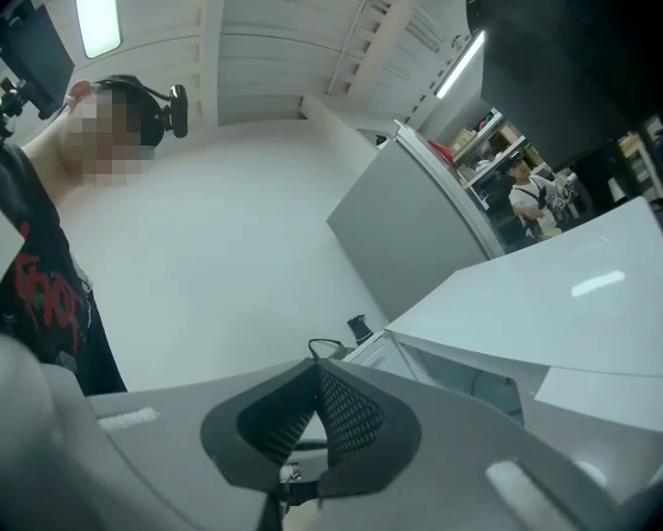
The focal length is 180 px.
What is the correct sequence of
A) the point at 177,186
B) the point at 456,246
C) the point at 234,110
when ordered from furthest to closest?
the point at 234,110 > the point at 177,186 > the point at 456,246

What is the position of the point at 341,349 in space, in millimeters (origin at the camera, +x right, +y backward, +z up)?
(47, -748, -367)

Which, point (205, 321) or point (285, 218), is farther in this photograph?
point (285, 218)

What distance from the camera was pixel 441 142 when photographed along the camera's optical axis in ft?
9.327

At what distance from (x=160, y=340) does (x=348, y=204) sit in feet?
3.377

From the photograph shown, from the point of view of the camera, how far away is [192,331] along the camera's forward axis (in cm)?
61.8

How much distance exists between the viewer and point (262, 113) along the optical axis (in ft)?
4.725

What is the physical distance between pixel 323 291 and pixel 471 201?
0.722 m

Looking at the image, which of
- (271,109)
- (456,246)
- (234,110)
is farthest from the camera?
(271,109)

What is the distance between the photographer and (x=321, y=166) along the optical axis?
1.322m

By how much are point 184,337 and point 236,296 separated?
11.58 inches

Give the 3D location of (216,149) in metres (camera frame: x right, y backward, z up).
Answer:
(-0.837, -1.055, 0.865)

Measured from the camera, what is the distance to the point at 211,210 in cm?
86.5

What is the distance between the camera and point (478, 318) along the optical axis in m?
0.198

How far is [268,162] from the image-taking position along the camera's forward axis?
1.157 meters

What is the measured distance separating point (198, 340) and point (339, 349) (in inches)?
24.09

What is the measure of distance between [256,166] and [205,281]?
856mm

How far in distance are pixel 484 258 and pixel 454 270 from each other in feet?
0.342

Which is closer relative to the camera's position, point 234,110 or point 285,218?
point 285,218

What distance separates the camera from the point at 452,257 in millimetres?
541

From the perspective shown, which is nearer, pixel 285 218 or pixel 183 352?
pixel 183 352

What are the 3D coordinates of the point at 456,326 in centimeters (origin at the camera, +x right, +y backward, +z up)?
(17.5, -21.9, -8.4)

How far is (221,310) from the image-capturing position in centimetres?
69.7
